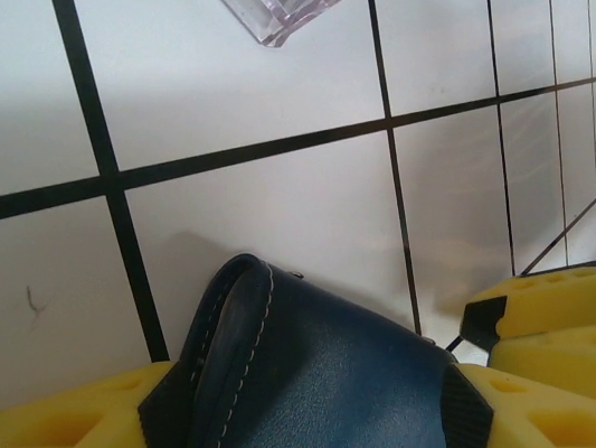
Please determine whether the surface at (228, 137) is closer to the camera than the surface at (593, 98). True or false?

true

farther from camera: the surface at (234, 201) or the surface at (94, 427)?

the surface at (234, 201)

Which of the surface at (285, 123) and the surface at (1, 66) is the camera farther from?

the surface at (285, 123)

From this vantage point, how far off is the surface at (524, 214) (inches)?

around 9.9 inches

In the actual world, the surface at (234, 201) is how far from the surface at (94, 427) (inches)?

around 2.3 inches

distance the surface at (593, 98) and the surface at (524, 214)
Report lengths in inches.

around 7.3 inches

